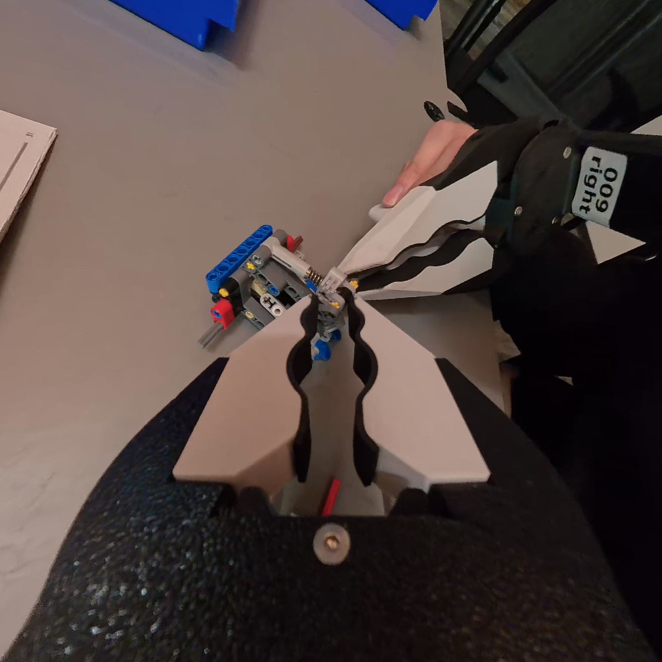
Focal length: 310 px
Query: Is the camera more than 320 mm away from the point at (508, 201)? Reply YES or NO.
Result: NO.
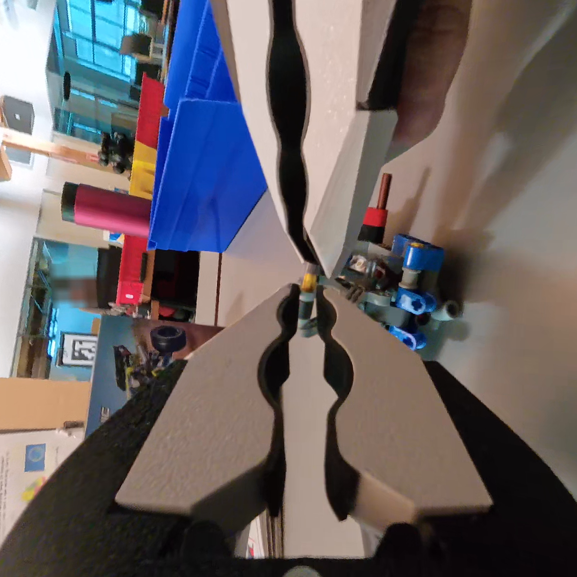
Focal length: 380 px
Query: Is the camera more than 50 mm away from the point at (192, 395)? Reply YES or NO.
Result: YES.
